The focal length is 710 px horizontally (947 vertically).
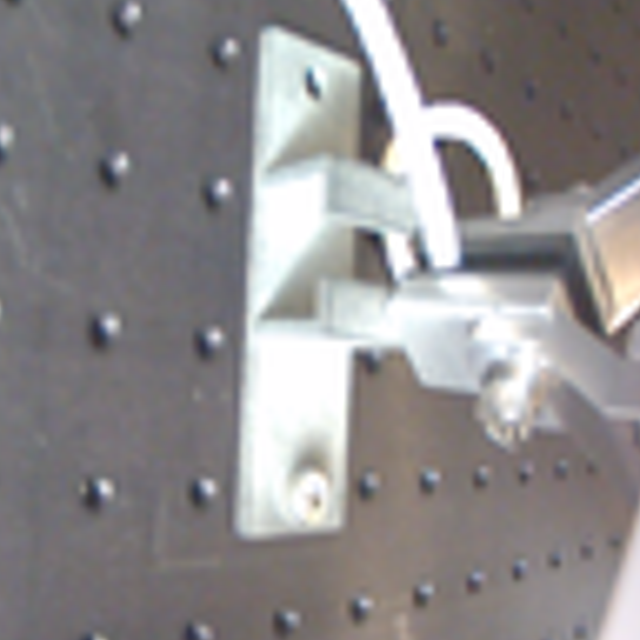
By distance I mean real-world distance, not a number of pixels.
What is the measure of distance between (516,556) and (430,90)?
11.8 centimetres

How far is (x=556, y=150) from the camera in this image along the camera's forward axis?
24.5cm

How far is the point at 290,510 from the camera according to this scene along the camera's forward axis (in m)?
0.162

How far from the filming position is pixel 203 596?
0.496 feet

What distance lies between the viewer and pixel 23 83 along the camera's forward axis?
0.411 feet

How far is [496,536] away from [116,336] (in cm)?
13.7

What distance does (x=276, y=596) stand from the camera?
6.46 inches

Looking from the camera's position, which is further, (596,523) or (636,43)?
(636,43)

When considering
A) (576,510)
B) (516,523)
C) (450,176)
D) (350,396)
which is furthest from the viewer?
(576,510)

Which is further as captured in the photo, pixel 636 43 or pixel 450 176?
pixel 636 43

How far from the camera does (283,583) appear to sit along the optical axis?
0.542 feet

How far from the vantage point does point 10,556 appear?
0.405ft

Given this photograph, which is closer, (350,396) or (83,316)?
(83,316)

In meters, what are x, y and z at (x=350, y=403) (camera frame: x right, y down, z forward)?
(0.008, 0.016, 0.179)

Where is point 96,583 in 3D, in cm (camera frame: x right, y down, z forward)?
(-4.5, 4.0, 13.5)

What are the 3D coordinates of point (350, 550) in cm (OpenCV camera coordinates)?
(0.8, 4.4, 17.9)

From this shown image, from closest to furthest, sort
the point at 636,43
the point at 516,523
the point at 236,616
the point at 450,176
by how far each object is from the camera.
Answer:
1. the point at 236,616
2. the point at 450,176
3. the point at 516,523
4. the point at 636,43

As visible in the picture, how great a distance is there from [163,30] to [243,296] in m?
0.048

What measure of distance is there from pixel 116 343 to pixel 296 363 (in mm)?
44

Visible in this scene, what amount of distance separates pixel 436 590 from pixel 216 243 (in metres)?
0.104

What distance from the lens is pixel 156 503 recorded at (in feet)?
0.473

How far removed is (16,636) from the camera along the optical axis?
124 mm

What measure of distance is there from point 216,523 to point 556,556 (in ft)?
0.485
